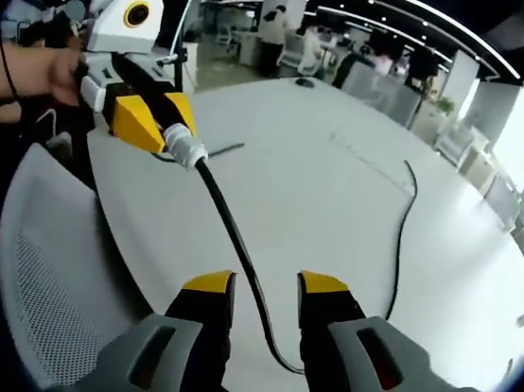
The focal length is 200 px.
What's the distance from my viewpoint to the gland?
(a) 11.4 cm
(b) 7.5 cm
(a) 11.4 cm
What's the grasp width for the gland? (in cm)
1.8 cm
